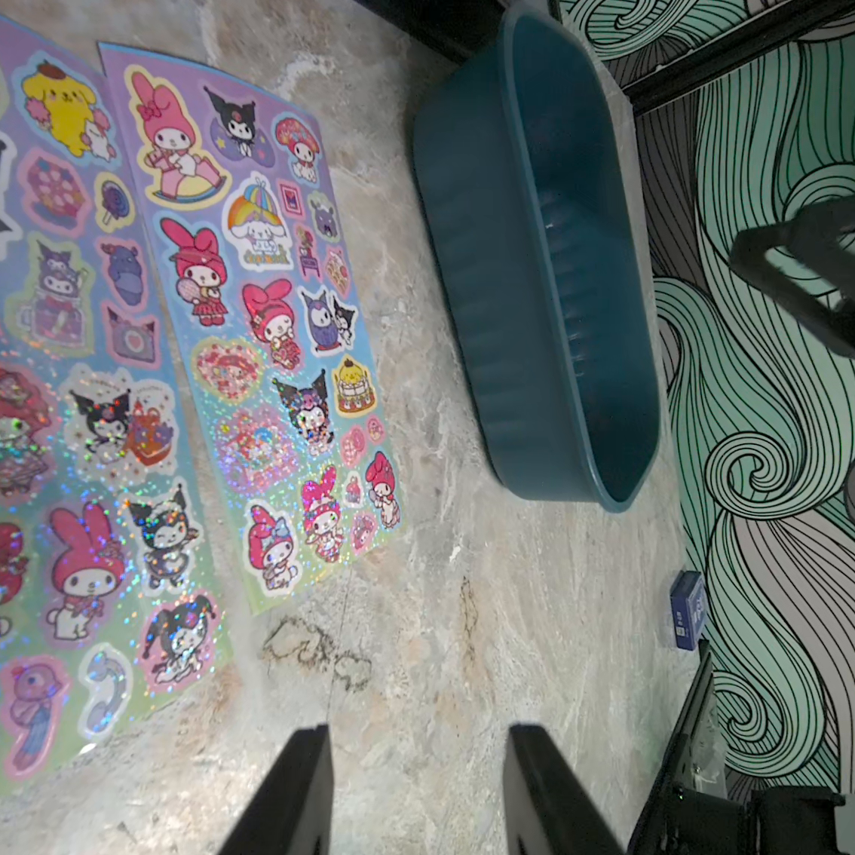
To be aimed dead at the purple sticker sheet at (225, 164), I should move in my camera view up.
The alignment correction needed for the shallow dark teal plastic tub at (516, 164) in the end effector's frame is 4.4 centimetres right and 9.5 centimetres up.
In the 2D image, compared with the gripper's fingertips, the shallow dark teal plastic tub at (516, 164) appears higher.
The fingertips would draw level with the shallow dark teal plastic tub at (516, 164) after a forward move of 20.0 centimetres.
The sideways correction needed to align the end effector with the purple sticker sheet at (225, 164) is 6.7 centimetres left.
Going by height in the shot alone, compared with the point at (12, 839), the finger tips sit higher.
